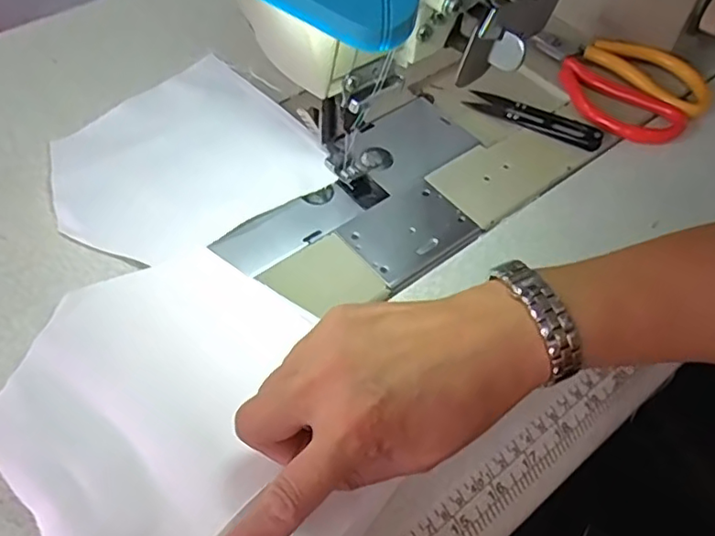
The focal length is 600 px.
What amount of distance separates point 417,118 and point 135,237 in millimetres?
214

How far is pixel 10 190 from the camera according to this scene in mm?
387

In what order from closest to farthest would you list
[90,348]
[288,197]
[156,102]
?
[90,348] < [288,197] < [156,102]

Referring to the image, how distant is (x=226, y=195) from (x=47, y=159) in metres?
0.126

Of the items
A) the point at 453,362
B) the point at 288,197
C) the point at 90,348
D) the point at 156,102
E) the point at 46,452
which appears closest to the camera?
the point at 453,362

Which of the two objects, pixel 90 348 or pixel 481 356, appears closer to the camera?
pixel 481 356

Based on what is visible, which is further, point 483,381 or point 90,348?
point 90,348

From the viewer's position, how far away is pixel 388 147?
1.391 ft

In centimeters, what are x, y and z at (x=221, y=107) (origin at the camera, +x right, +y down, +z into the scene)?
(-9.7, -11.4, 43.0)

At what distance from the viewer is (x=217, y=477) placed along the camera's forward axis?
278 millimetres

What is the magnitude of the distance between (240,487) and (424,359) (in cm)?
10.3

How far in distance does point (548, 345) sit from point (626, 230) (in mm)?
178

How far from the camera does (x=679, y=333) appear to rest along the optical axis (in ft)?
0.924

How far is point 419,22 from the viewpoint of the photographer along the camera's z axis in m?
0.309

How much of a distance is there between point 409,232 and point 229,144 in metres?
0.139

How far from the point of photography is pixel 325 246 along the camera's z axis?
1.200 feet

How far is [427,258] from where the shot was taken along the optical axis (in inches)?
14.62

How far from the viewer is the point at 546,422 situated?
1.048 feet

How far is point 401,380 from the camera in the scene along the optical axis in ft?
0.801

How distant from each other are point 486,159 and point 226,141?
0.180 meters

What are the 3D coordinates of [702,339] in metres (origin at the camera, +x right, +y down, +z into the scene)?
(0.165, 0.034, 0.289)

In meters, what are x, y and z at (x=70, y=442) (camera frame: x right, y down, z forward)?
(-0.135, 0.082, 0.285)
